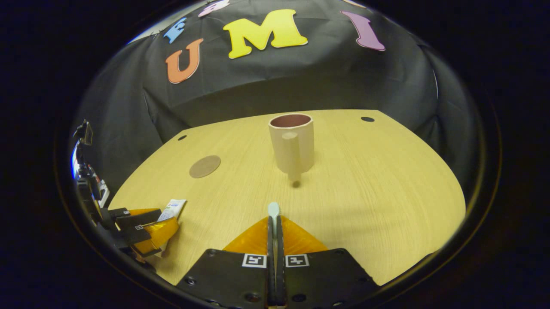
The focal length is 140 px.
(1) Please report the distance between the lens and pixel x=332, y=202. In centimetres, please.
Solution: About 18.5 cm from the camera.
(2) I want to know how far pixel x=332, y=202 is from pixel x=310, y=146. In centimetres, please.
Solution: Close to 11.0 cm.
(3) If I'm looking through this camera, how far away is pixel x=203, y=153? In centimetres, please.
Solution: Roughly 38.5 cm.
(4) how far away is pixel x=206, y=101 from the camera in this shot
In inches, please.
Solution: 22.2 in.
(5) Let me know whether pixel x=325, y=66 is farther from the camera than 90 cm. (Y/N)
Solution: N
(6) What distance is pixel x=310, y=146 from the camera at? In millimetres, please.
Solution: Somewhere near 229 mm.
